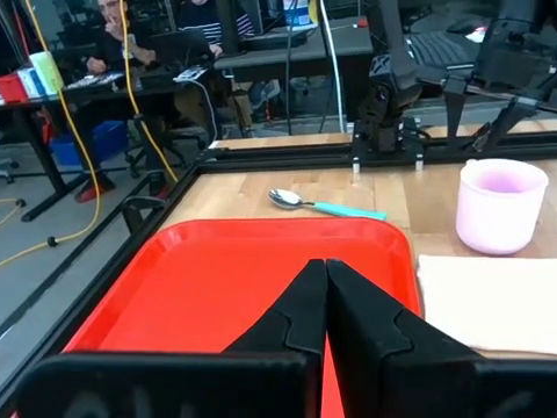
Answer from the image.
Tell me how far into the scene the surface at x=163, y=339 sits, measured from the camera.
The estimated depth of the surface at x=163, y=339 from the camera is 0.40 m.
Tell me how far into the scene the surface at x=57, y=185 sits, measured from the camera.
The estimated depth of the surface at x=57, y=185 from the camera is 2.71 m.
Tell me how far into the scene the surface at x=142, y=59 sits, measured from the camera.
The estimated depth of the surface at x=142, y=59 from the camera is 2.11 m.
